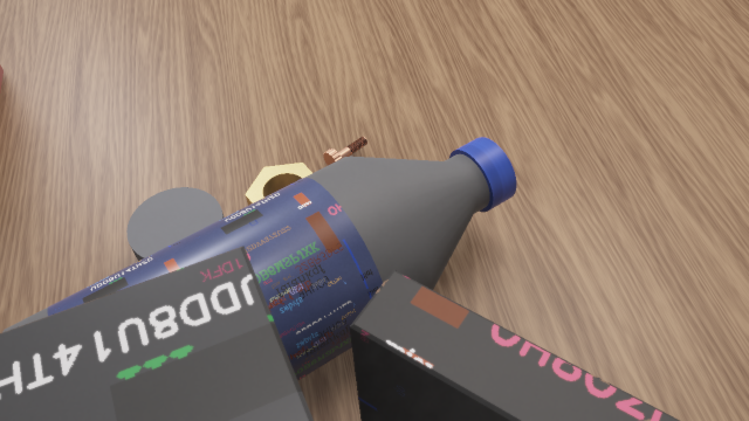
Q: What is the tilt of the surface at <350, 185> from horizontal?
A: 5 degrees
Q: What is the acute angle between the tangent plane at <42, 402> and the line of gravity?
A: 90 degrees
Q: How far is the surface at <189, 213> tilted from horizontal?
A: 0 degrees
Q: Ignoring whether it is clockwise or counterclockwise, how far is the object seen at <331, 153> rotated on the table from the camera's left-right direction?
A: 42 degrees
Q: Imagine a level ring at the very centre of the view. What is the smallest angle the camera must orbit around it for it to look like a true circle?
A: 39 degrees
